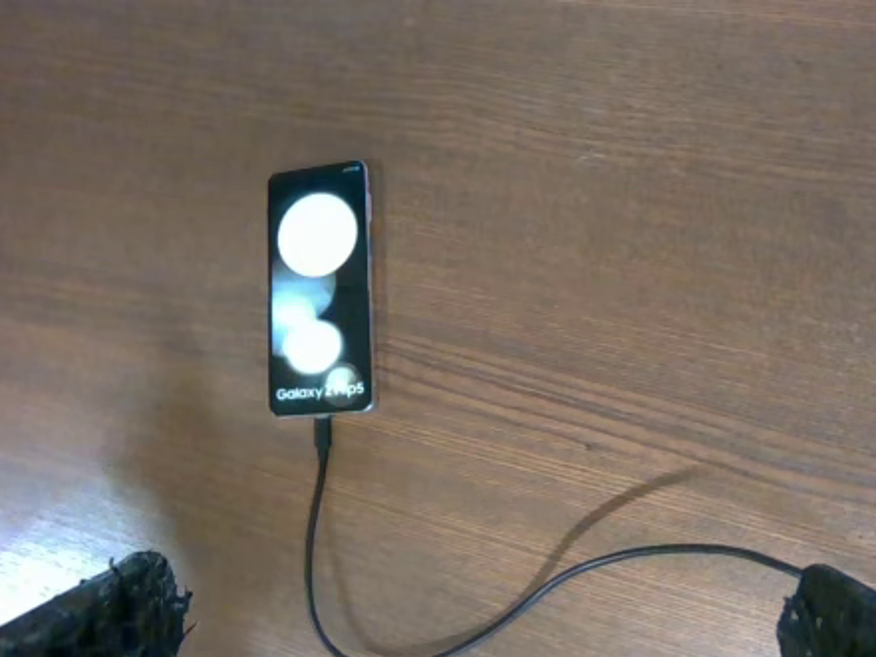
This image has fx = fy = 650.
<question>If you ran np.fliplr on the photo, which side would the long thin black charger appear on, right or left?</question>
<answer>Left</answer>
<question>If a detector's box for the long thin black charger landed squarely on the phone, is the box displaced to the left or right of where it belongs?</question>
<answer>Left</answer>
